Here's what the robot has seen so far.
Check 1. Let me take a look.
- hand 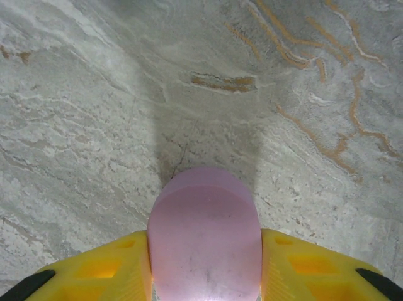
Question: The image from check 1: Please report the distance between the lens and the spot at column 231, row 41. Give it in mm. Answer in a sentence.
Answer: The spot at column 231, row 41 is at a depth of 89 mm.

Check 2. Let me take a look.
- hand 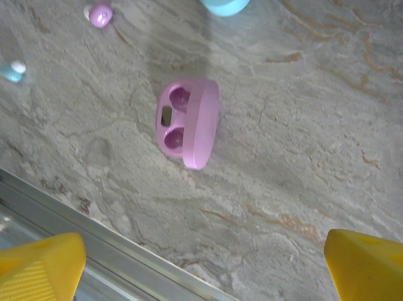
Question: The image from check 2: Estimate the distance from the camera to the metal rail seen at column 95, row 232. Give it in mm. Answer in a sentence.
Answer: The depth of the metal rail seen at column 95, row 232 is 256 mm.

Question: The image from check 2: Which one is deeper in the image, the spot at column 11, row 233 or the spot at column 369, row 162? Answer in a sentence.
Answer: As for the spot at column 369, row 162 and the spot at column 11, row 233, the farther away is the spot at column 11, row 233.

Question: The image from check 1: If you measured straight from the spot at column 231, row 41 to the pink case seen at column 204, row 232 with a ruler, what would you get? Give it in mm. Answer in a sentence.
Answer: The vector from the spot at column 231, row 41 to the pink case seen at column 204, row 232 has a length of 68 mm.

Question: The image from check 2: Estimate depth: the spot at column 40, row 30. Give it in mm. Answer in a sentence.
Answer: The distance between the lens and the spot at column 40, row 30 is 240 mm.

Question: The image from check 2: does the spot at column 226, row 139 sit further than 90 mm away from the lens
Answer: Yes.

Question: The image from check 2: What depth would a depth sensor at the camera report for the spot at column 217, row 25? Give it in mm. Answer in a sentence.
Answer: Along the camera's viewing axis, the spot at column 217, row 25 is 183 mm out.

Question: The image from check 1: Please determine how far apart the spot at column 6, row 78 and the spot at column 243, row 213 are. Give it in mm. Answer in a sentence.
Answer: The distance separating the spot at column 6, row 78 and the spot at column 243, row 213 is roughly 105 mm.

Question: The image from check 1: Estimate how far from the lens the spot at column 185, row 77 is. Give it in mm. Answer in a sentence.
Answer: In camera coordinates, the spot at column 185, row 77 has a depth of 93 mm.

